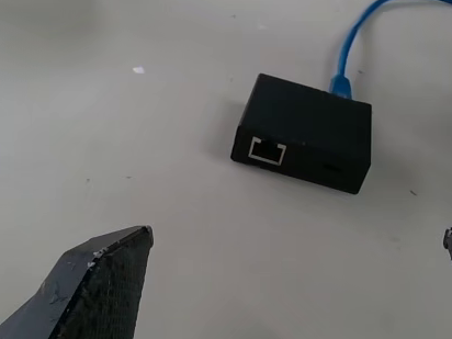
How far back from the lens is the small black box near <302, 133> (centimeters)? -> approximately 17.4 cm
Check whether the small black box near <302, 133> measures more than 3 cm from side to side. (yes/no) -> yes
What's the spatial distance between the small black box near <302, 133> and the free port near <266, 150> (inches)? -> approximately 0.6 in
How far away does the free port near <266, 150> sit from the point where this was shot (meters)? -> approximately 0.175 m
